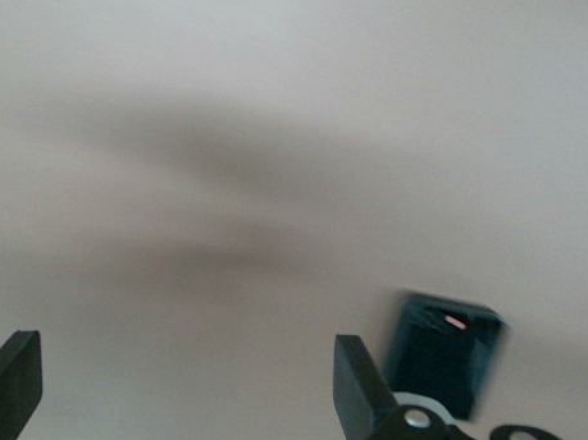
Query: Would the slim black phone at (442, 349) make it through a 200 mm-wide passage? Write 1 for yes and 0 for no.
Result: 1
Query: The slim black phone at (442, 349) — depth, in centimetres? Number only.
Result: 33.7
